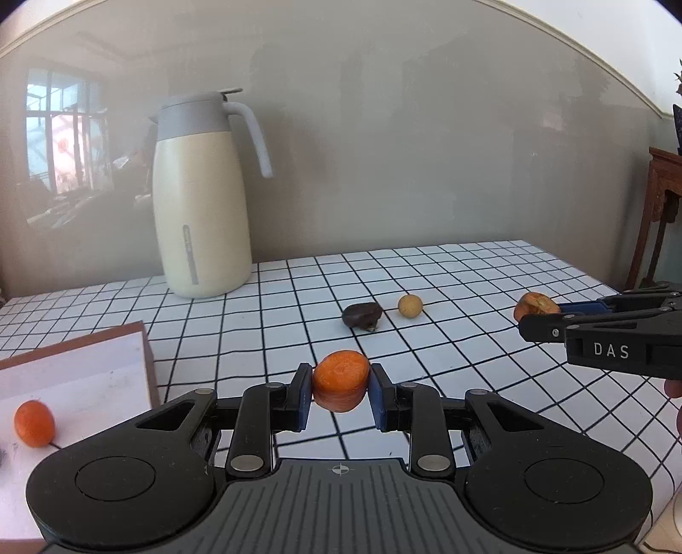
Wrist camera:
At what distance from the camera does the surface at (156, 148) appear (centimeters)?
33.0 centimeters
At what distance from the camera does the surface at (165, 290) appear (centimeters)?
42.4 centimeters
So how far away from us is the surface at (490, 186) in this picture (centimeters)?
58.9 centimeters
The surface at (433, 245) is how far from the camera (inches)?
24.3 inches
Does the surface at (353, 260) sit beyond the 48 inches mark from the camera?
no
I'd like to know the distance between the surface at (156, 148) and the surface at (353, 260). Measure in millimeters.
344 millimeters
